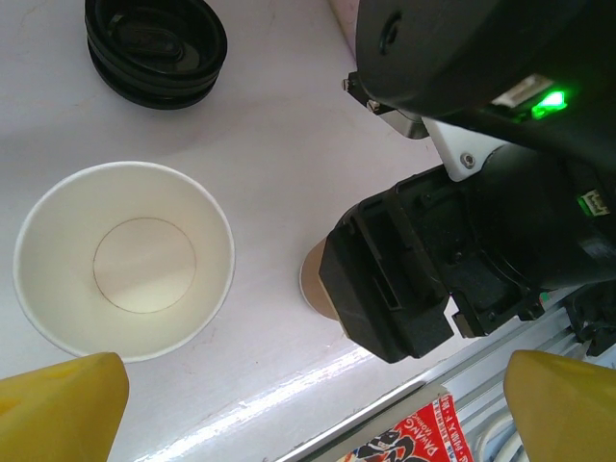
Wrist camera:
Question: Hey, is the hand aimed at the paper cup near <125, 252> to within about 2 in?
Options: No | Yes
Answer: No

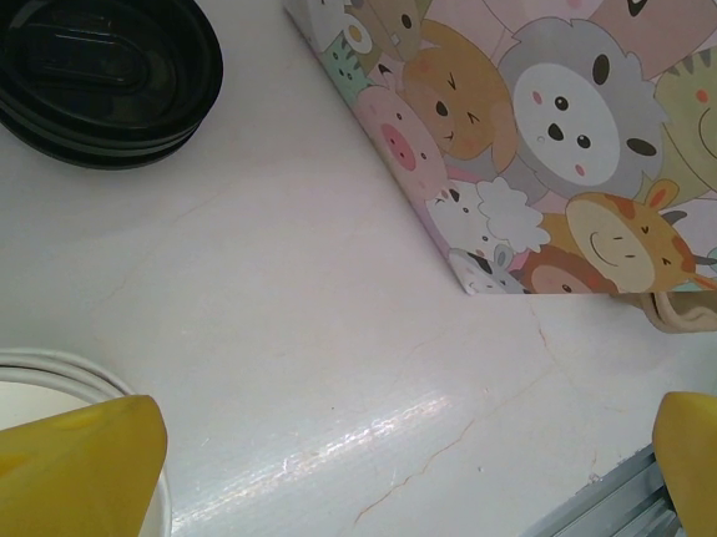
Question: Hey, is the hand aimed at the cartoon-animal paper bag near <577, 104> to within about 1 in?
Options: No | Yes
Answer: No

